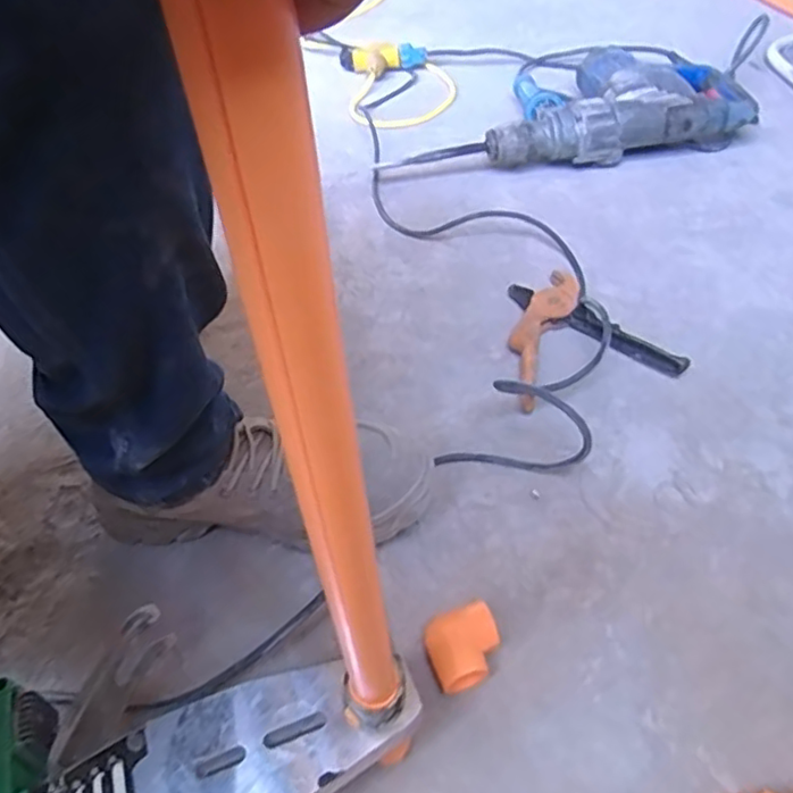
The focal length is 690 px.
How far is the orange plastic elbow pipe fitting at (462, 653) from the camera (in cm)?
49.0
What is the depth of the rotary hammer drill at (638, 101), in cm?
102.8
